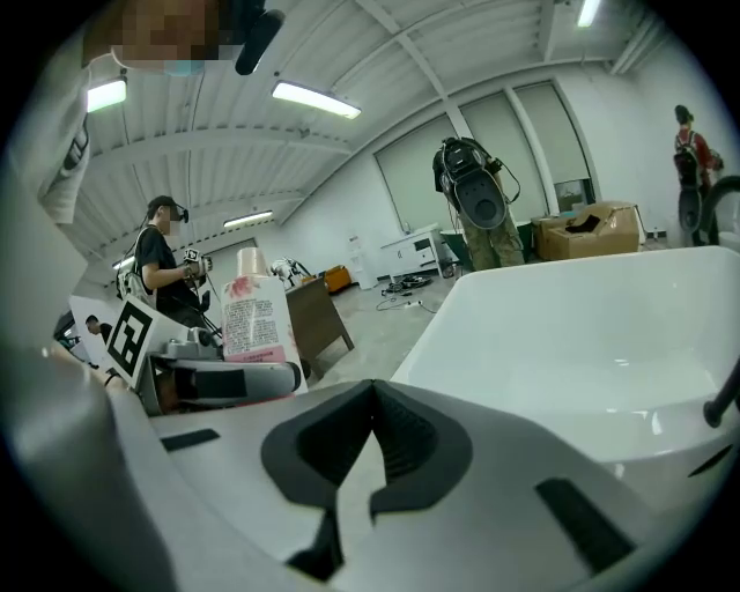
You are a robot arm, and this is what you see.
- Euclidean the point at (346, 300)–the point at (222, 220) (feet): 12
- Euclidean the point at (346, 324)–the point at (505, 244) (feet): 7
- shallower of the point at (222, 220) and the point at (482, 251): point at (482, 251)
- Distance (the point at (406, 349), the point at (482, 251)) (feet): 4
